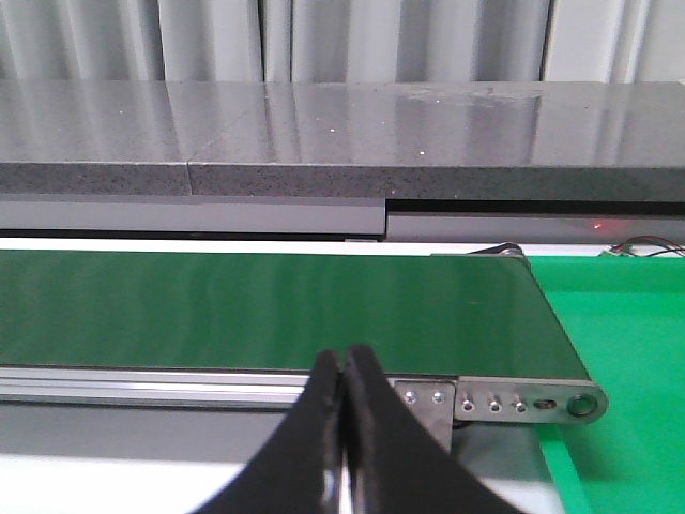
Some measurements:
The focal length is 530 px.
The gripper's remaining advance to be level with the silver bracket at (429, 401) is fifteen centimetres.
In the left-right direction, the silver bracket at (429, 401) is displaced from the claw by five centimetres right.
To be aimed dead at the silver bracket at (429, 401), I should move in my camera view down.
